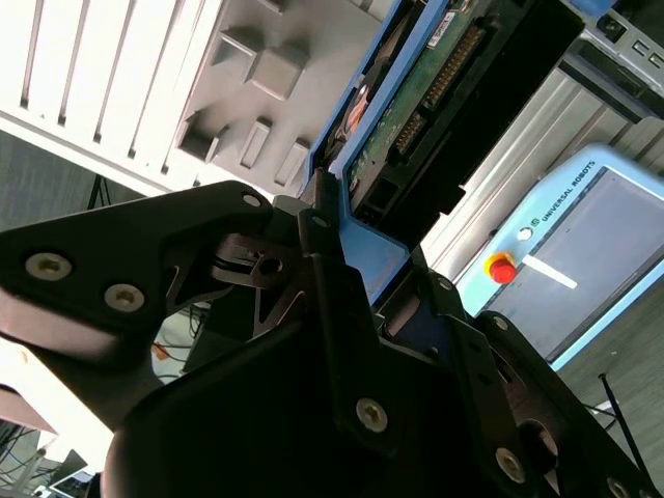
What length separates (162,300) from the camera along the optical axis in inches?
2.92

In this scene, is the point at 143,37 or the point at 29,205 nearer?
the point at 143,37

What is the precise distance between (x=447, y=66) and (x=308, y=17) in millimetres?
328

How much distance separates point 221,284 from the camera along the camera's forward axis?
0.108 meters

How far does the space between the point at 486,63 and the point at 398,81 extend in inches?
1.49

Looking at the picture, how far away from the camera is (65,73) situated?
429 millimetres

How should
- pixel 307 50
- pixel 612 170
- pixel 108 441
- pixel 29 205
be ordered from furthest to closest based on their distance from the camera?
pixel 29 205, pixel 612 170, pixel 307 50, pixel 108 441

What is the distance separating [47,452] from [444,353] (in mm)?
2317

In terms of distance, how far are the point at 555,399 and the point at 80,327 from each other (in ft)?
0.349

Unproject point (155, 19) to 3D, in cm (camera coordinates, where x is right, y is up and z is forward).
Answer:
(-17.4, 22.4, 40.3)

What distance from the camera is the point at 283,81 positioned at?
0.971ft

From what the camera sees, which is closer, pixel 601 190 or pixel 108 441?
pixel 108 441

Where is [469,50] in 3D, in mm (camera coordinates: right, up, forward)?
(39, 56, 116)

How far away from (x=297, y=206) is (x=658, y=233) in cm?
54.3

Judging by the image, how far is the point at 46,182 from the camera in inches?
53.90

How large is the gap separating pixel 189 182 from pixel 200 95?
0.105m

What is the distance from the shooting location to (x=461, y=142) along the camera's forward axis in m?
0.126

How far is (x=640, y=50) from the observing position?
25.9cm

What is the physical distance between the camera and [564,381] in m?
1.803

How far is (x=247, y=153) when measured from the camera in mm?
456

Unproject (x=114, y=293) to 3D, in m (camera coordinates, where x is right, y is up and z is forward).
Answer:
(-0.037, -0.008, 0.071)

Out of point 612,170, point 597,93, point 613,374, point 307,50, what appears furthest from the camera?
point 613,374

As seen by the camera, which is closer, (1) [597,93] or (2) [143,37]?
(1) [597,93]
